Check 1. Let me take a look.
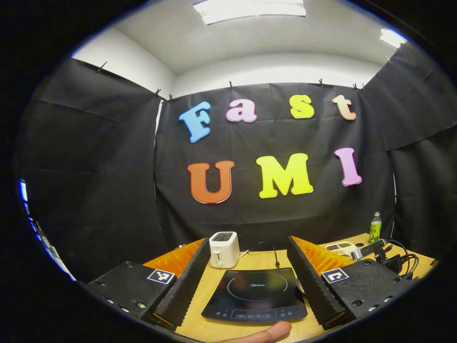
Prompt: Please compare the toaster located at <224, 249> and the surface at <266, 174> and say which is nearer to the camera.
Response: The toaster located at <224, 249>.

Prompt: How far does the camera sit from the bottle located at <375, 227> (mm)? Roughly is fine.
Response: 427 mm.

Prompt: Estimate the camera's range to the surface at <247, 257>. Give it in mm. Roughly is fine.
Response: 710 mm.

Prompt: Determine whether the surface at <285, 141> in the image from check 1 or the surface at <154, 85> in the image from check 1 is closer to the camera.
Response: The surface at <285, 141> in the image from check 1.

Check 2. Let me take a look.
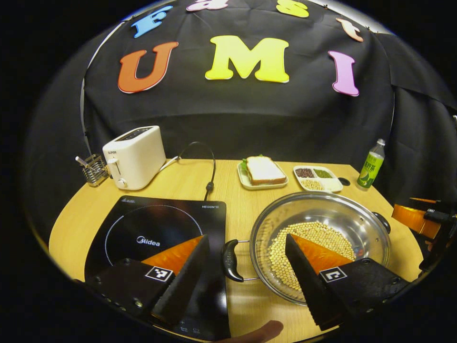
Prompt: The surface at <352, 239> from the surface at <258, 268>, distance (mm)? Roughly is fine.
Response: 230 mm.

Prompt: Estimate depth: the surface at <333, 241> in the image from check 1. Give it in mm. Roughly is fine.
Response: 679 mm.

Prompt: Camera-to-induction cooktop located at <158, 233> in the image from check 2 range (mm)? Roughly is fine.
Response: 240 mm.

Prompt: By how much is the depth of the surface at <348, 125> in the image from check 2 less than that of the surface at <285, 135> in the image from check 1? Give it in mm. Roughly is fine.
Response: 435 mm.

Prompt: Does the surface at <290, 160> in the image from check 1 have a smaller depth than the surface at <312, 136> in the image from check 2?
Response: No.

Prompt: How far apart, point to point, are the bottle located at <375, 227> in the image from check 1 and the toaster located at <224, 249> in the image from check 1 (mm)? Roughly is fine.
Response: 756 mm.

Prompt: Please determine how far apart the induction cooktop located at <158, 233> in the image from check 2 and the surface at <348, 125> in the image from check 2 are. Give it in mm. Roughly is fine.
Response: 887 mm.

